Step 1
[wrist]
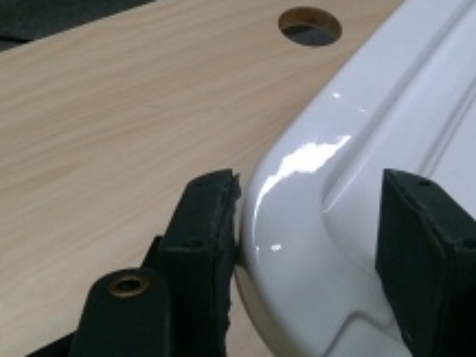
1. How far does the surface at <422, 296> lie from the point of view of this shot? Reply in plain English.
From the viewpoint of this photo, the surface at <422, 296> is 7.7 centimetres away.
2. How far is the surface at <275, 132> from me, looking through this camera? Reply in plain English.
From the lens, the surface at <275, 132> is about 30.2 centimetres away.
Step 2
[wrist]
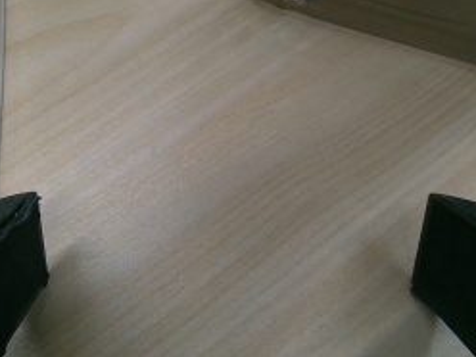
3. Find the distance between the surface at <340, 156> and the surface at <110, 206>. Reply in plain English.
The actual distance between the surface at <340, 156> and the surface at <110, 206> is close to 6.3 centimetres.
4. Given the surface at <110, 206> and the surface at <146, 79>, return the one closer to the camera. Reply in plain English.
From the camera's viewpoint, the closer of the surface at <110, 206> and the surface at <146, 79> is the surface at <110, 206>.
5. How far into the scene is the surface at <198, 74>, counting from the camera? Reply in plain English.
Along the camera's viewing axis, the surface at <198, 74> is 12.8 centimetres out.
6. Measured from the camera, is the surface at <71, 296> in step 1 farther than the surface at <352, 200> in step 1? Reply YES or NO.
YES
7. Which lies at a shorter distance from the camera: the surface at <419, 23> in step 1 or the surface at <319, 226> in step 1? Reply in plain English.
When the surface at <419, 23> in step 1 and the surface at <319, 226> in step 1 are compared by distance to the camera, the closer is the surface at <319, 226> in step 1.
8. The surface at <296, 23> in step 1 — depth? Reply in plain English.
The range from the camera to the surface at <296, 23> in step 1 is 38.4 centimetres.
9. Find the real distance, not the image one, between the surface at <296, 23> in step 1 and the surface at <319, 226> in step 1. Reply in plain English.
Going straight from the surface at <296, 23> in step 1 to the surface at <319, 226> in step 1 covers 31.7 centimetres.
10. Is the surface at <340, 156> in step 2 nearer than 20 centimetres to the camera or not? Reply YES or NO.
YES
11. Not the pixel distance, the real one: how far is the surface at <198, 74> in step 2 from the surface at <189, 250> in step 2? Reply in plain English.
distance from the surface at <198, 74> in step 2 to the surface at <189, 250> in step 2 is roughly 5.6 centimetres
